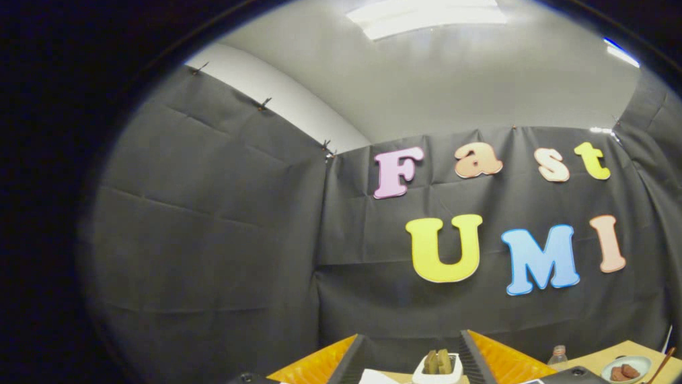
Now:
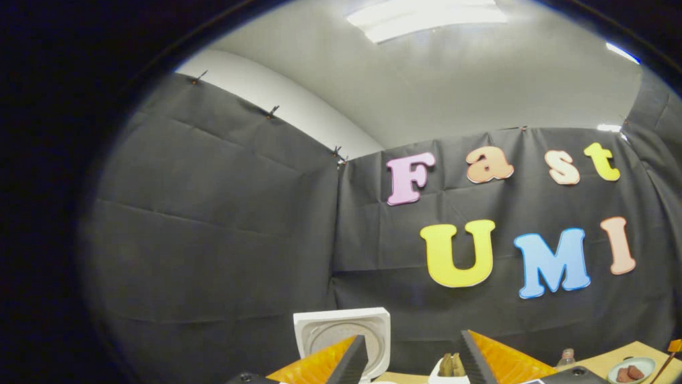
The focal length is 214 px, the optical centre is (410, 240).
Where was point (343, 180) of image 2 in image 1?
[330, 174]
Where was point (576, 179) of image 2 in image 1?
[565, 177]
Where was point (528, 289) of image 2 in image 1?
[515, 286]
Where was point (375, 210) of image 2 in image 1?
[361, 203]
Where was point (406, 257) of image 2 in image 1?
[391, 250]
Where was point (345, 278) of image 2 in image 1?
[328, 272]
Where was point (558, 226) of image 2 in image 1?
[547, 222]
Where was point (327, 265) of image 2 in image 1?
[311, 258]
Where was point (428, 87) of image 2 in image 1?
[421, 84]
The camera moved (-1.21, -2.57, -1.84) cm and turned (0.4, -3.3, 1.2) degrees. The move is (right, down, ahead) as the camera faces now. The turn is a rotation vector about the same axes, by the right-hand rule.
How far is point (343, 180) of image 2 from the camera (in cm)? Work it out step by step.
Same point in image 1: (330, 174)
Lens distortion: too large to triangulate
Estimated depth ≈ 137.7 cm
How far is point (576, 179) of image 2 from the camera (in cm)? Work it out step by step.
Same point in image 1: (565, 177)
Lens distortion: too large to triangulate
Estimated depth ≈ 78.5 cm
